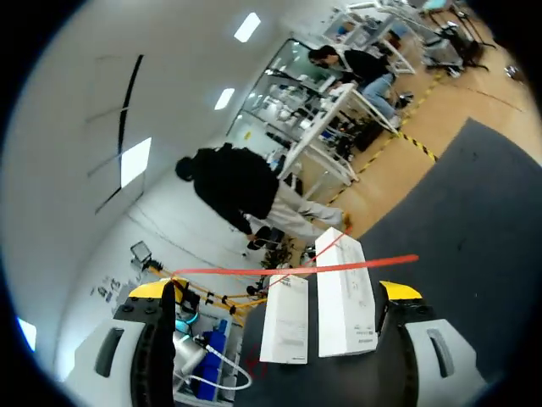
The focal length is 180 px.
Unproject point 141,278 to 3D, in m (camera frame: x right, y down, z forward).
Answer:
(-1.727, 0.912, 1.680)

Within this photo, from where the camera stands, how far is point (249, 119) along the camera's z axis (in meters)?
5.271

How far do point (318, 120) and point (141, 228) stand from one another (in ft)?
9.416

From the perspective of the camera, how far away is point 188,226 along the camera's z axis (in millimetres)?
2772

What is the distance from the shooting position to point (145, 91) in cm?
132.8

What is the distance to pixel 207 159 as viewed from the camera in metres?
1.204

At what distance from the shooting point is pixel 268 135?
4.856m

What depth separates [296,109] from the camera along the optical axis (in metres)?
2.560

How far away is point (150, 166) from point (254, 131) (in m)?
3.729

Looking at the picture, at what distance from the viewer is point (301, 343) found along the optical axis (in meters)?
0.370

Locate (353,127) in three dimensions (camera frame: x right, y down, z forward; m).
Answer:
(1.196, -1.221, 2.357)

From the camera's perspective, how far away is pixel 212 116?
152.82 inches

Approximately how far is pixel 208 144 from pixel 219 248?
10.728 feet

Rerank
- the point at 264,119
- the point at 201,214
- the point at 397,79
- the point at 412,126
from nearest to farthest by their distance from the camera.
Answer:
the point at 412,126, the point at 397,79, the point at 201,214, the point at 264,119

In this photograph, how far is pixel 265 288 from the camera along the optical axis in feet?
6.633

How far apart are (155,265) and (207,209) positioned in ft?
5.831

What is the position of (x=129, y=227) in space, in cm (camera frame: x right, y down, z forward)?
(-224.8, 31.1, 207.6)

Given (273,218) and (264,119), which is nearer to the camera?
(273,218)

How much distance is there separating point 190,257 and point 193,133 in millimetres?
2731

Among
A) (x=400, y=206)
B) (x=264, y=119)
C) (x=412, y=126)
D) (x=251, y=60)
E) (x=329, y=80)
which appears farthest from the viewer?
(x=264, y=119)

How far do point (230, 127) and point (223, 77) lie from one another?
7.701ft

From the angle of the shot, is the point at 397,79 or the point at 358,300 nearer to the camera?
the point at 358,300

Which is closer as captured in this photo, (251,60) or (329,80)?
(329,80)
